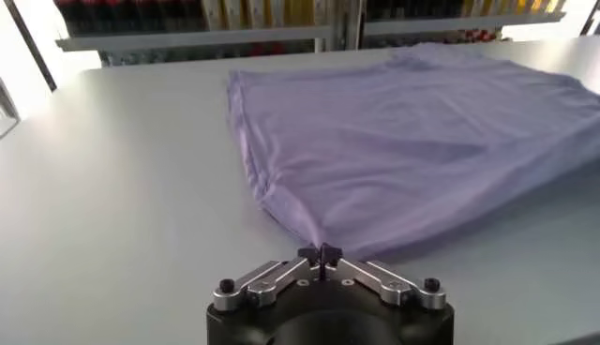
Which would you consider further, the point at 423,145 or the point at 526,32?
the point at 526,32

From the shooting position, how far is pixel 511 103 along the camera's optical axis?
456mm

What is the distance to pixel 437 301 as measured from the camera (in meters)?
0.155

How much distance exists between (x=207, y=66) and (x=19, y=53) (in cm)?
155.8

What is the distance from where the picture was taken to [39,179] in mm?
318

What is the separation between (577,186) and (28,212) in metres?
0.540

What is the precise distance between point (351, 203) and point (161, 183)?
7.55 inches

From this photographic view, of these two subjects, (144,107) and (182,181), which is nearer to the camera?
(182,181)

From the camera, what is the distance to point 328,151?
1.171 ft

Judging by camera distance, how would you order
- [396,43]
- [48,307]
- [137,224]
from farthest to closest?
[396,43] > [137,224] > [48,307]

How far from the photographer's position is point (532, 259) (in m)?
0.248

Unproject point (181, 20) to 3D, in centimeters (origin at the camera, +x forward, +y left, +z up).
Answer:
(101.0, 39.1, 51.7)

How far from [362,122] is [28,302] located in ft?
1.221

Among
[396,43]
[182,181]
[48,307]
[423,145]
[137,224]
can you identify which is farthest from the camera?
[396,43]

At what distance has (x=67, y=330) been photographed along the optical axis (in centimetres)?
20.2

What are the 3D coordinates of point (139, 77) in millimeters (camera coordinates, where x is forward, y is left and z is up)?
(529, 277, 173)

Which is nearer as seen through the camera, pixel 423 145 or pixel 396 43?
pixel 423 145

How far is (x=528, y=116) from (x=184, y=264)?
471mm

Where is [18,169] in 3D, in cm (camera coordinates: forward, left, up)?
(33.1, 30.4, 0.9)

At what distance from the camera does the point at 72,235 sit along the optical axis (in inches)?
10.29

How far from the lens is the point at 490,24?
1.194 m

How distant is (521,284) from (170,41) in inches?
44.10

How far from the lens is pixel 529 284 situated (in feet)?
0.759
